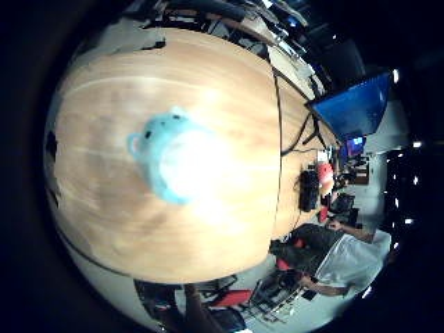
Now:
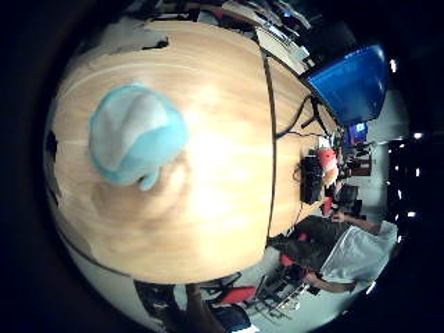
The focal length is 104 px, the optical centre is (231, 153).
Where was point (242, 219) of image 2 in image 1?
[253, 224]
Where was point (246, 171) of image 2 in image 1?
[259, 185]
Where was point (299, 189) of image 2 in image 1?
[297, 199]
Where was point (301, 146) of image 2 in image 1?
[302, 161]
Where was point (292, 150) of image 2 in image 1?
[293, 165]
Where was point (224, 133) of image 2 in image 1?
[244, 156]
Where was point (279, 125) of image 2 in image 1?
[284, 144]
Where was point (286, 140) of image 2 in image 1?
[289, 157]
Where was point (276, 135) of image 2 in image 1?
[282, 153]
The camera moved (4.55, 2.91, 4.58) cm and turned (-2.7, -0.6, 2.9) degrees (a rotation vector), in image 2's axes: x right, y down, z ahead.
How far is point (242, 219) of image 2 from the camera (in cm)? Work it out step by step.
Same point in image 1: (253, 224)
Lens distortion: too large to triangulate
Depth by eye ≈ 19.5 cm
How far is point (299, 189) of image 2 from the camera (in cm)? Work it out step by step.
Same point in image 1: (297, 199)
Lens distortion: too large to triangulate
Depth by eye ≈ 35.9 cm
